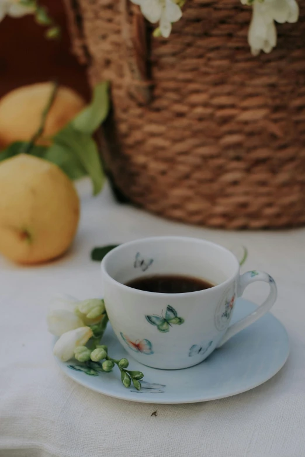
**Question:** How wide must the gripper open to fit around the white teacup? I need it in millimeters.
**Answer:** 100 millimetres

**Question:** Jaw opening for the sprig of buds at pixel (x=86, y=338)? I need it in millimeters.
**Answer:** 38 millimetres

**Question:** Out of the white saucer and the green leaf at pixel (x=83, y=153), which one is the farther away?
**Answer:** the green leaf

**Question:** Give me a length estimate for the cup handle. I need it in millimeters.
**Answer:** 54 millimetres

